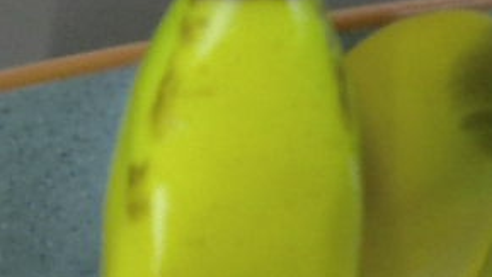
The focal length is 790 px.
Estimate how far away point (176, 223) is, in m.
0.12
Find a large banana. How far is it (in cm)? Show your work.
Pixel: (234, 192)
Edges: (104, 229), (355, 246)
Span in the image = √((355 - 104)² + (246 - 229)²) = 252 px
Actual span ≈ 3.8 cm
Distance from the camera = focal length · actual span / span in the image = 790 · 3.8 / 252 = 11.9 cm
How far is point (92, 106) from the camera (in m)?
0.15
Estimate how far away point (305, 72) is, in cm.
11.4
